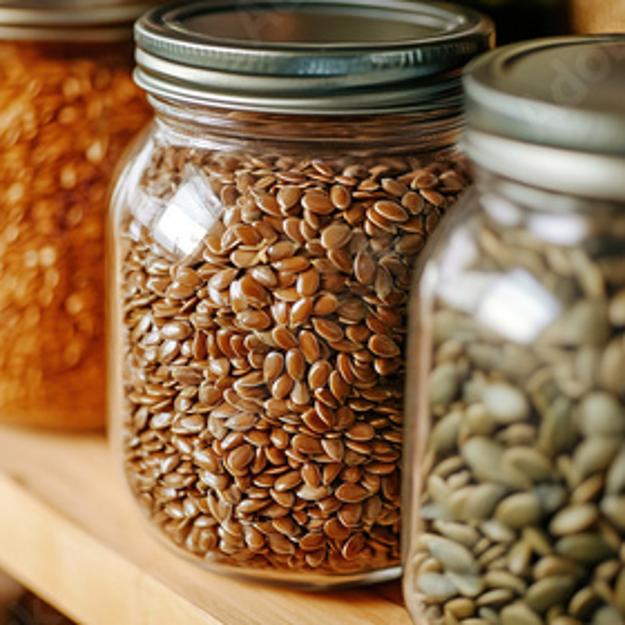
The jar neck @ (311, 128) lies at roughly 447 millimetres from the camera.
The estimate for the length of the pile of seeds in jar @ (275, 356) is 96 millimetres.
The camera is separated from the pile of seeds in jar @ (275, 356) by 444 millimetres.
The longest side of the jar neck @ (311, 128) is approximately 70 millimetres.
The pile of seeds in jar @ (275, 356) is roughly 65 millimetres across.
